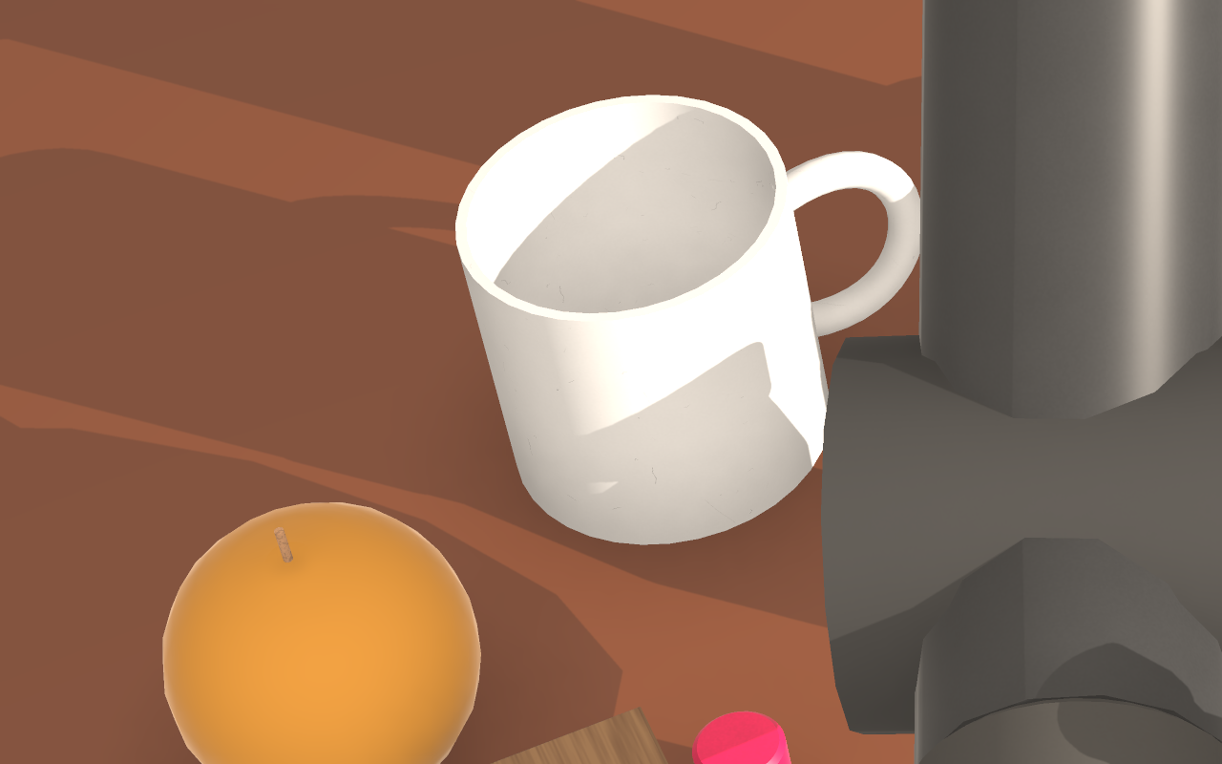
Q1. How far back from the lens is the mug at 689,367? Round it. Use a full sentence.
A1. Looking through the camera, the mug at 689,367 is about 1.04 m away.

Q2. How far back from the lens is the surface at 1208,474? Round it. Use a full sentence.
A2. Looking through the camera, the surface at 1208,474 is about 0.85 m away.

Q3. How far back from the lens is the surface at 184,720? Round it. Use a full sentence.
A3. Looking through the camera, the surface at 184,720 is about 1.01 m away.

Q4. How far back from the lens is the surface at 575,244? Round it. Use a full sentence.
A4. Looking through the camera, the surface at 575,244 is about 1.12 m away.

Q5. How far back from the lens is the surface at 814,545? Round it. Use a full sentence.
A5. Looking through the camera, the surface at 814,545 is about 1.08 m away.

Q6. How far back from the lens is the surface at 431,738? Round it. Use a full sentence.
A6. Looking through the camera, the surface at 431,738 is about 1.01 m away.

